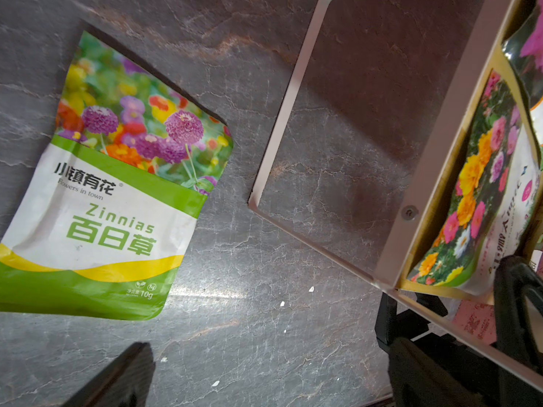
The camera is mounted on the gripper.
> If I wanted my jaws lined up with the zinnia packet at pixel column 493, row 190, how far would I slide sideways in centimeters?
13 to the right
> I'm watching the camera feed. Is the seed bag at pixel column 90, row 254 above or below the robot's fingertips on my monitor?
above
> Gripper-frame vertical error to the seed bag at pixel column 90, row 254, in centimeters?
2 down
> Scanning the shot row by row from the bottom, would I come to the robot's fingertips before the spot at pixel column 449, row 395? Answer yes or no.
no
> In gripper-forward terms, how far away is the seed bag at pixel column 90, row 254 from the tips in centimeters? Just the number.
9
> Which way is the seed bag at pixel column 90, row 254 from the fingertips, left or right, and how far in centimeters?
13 to the left
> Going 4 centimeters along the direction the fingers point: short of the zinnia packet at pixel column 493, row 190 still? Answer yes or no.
yes
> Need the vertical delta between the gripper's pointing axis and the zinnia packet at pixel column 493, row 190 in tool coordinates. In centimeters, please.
3 up
